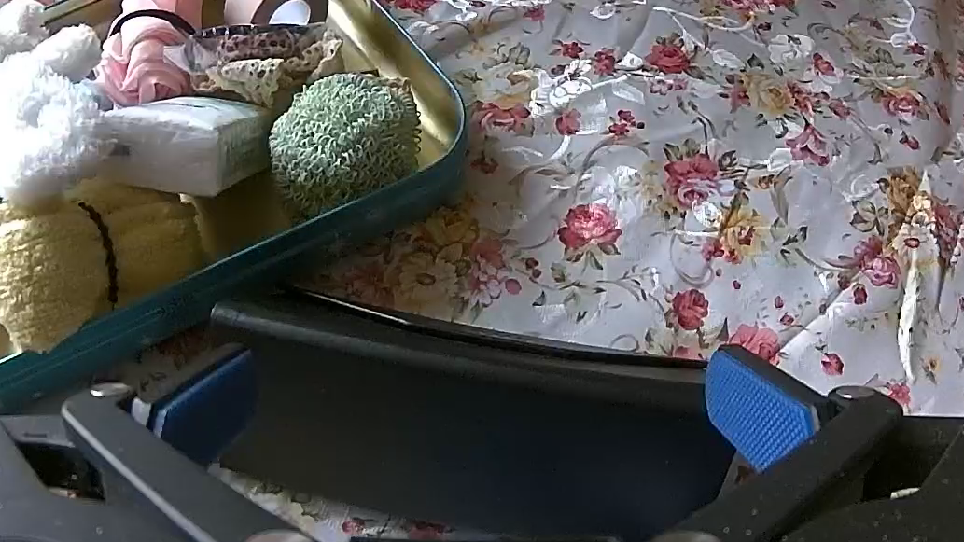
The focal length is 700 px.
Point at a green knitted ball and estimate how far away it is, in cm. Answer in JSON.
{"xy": [348, 135], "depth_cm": 25.0}
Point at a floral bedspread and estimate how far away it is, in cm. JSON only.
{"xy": [825, 34], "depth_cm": 35.5}
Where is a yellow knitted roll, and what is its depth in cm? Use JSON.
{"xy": [42, 262], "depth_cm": 18.6}
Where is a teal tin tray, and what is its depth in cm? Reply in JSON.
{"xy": [255, 219], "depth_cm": 26.4}
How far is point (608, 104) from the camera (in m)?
0.318
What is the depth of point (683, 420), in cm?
17.3
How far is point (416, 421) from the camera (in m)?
0.191
